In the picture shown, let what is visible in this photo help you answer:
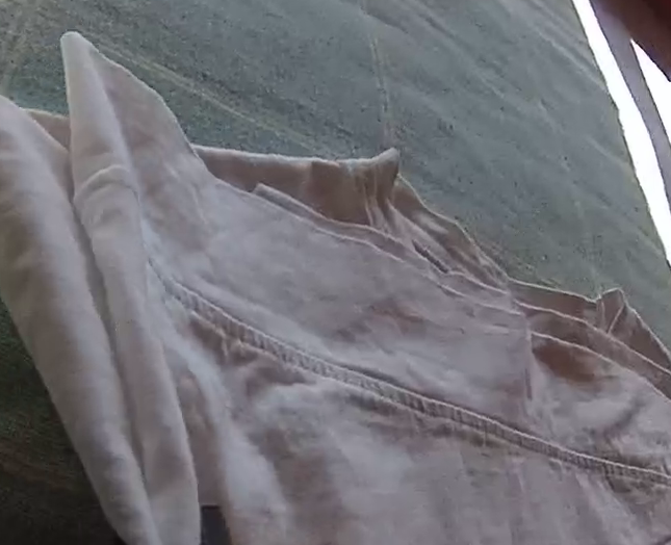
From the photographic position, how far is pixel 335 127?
31.4cm

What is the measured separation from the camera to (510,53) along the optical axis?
484 millimetres

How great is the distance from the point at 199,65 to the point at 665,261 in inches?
14.78

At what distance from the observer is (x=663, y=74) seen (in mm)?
789

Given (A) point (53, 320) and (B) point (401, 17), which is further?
(B) point (401, 17)

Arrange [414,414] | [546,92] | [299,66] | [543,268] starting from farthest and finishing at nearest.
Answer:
[546,92]
[543,268]
[299,66]
[414,414]

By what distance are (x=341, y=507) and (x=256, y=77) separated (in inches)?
6.54

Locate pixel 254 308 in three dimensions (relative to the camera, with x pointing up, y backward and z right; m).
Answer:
(-0.011, -0.232, -0.024)

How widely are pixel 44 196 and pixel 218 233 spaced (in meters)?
0.082

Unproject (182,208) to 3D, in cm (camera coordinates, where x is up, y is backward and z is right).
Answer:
(1.9, -22.7, -4.5)

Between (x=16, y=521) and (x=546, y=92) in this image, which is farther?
(x=546, y=92)

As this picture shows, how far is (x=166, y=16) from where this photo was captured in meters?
0.280

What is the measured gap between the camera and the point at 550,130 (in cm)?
46.8

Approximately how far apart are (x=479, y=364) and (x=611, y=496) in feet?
0.336

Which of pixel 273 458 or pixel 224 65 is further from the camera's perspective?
pixel 224 65

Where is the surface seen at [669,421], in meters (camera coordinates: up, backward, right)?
(-0.077, -0.395, 0.187)

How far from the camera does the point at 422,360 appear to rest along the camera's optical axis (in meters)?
0.274

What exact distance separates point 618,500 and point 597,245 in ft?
0.519

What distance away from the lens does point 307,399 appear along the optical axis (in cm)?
22.9

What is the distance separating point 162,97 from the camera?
25.8 centimetres

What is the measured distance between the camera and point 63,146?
180 mm

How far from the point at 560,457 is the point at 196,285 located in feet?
0.592

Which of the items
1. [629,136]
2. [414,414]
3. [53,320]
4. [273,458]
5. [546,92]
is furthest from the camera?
[629,136]
